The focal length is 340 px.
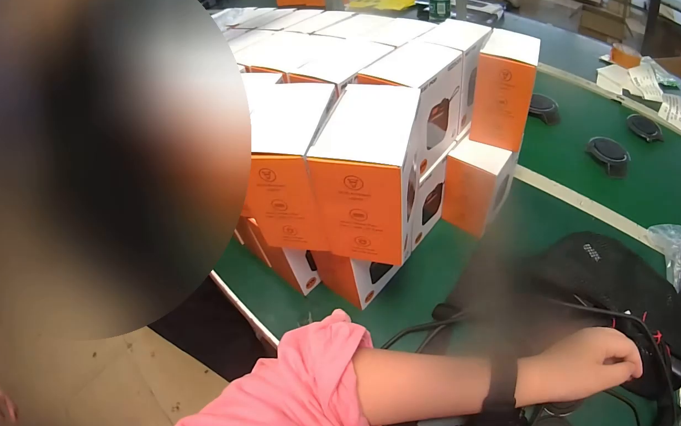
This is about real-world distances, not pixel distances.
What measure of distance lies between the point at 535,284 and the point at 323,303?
9.55 inches

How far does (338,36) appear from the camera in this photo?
0.362m

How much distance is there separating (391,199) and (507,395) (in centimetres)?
18.9

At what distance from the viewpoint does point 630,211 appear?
386 millimetres

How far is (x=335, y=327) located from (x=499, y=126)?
0.867ft

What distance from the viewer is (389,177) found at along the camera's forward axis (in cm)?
20.8

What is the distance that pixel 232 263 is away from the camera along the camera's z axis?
458mm

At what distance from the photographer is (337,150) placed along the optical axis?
21.4cm

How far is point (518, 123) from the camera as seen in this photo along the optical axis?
0.324 metres

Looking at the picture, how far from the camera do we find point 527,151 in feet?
1.701

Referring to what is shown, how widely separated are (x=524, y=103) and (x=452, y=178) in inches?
4.92

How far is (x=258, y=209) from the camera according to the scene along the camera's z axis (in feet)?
0.879

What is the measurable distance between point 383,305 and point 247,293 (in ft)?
0.558

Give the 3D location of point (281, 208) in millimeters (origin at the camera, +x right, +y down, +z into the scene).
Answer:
(-46, -3, 262)

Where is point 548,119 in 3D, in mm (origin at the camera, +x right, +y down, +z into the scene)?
(412, -180, 564)

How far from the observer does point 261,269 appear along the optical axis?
0.445 m

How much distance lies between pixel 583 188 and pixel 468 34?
0.311 meters

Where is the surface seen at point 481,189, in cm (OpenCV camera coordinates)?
(16.1, -2.6, 36.4)
